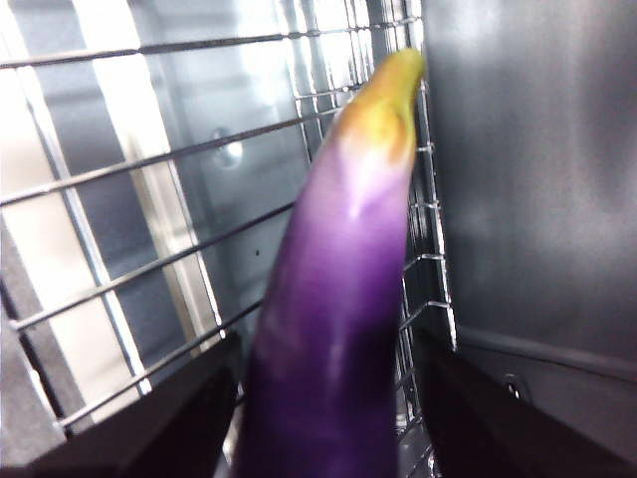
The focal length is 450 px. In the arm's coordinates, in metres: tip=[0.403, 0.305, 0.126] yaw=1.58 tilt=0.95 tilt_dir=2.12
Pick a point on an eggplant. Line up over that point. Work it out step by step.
Eggplant: at (338, 299)
Going straight down, the gripper lands at: (329, 345)
Gap right in the picture ≈ -0.018 m, after correcting for the viewing angle (in raw pixels, the point is right of the landing spot)
Gap up in the picture ≈ 0.014 m
Picture right, in the arm's axes = (cos(yaw), sin(yaw)) = (cos(1.58), sin(1.58)) = (-0.009, 1.000)
Picture up, in the arm's axes = (-sin(yaw), cos(yaw)) = (-1.000, -0.009)
Move = gap right × picture right + gap up × picture up = -0.018 × (-0.009, 1.000) + 0.014 × (-1.000, -0.009) = (-0.014, -0.018) m
Target = tip + move = (0.403, 0.305) + (-0.014, -0.018) = (0.389, 0.287) m
Distance to move = √((-0.014)² + (-0.018)²) = 0.023 m
Lined up already (within 0.02 m)? 0.023 ≥ 0.02, so no
